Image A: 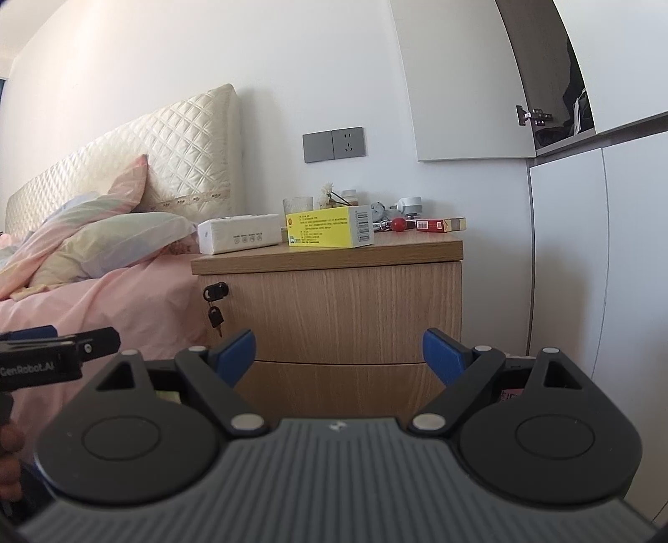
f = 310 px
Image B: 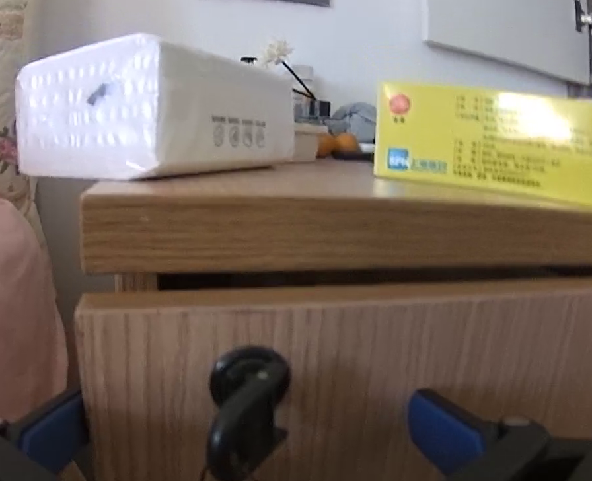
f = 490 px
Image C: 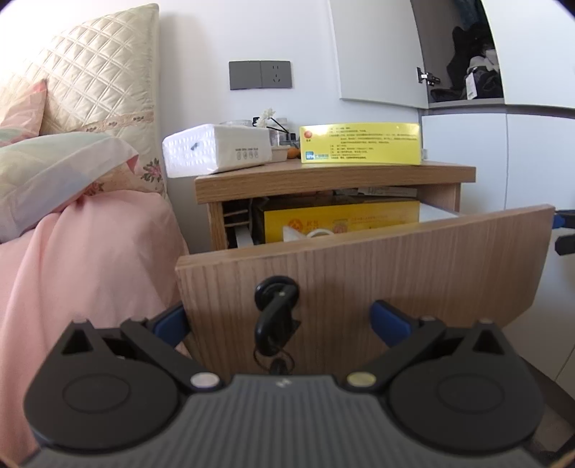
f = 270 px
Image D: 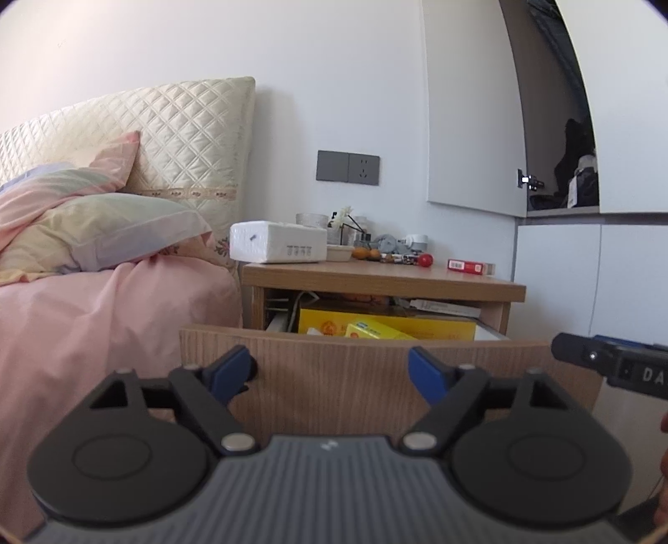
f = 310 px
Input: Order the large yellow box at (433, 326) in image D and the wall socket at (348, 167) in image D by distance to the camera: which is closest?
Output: The large yellow box
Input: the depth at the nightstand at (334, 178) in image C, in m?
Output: Roughly 0.276 m
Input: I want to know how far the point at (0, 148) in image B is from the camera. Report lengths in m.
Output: Roughly 0.399 m
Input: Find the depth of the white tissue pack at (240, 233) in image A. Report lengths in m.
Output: Roughly 0.507 m
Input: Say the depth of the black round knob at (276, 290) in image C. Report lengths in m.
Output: Roughly 0.123 m
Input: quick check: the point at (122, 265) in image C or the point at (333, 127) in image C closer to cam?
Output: The point at (122, 265) in image C
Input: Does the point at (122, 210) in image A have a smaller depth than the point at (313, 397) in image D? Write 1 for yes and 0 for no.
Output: 0
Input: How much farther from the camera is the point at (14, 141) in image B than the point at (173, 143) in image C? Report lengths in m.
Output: 0.117 m
